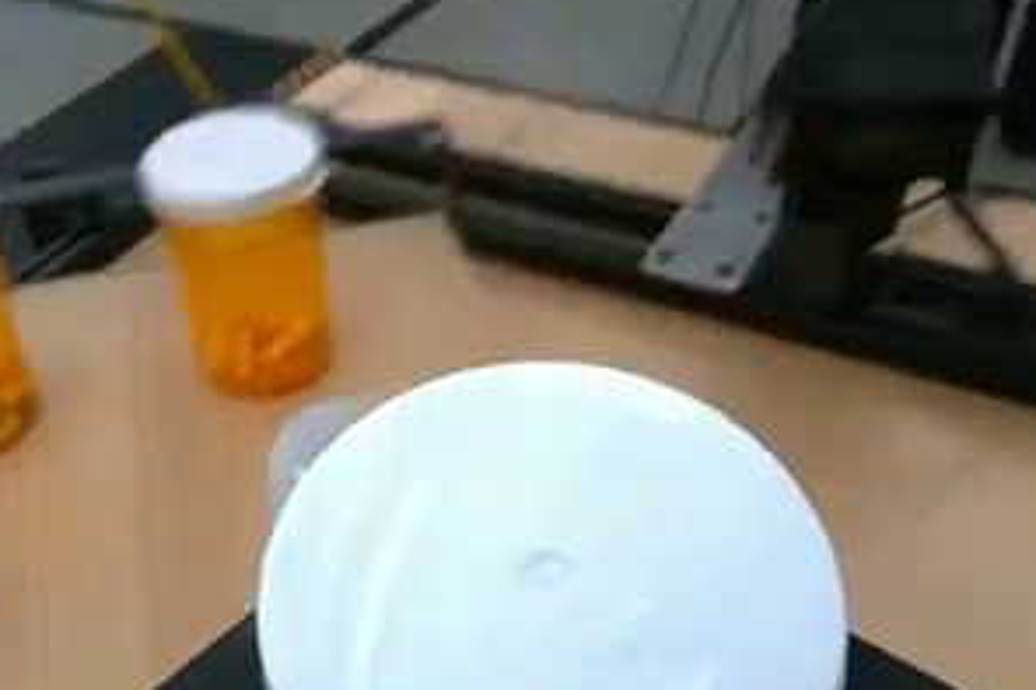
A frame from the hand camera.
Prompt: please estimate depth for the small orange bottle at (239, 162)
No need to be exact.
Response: 28 cm or so.

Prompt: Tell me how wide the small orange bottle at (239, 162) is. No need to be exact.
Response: roughly 4 cm

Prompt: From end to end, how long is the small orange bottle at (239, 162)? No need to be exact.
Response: Roughly 8 cm at its longest.

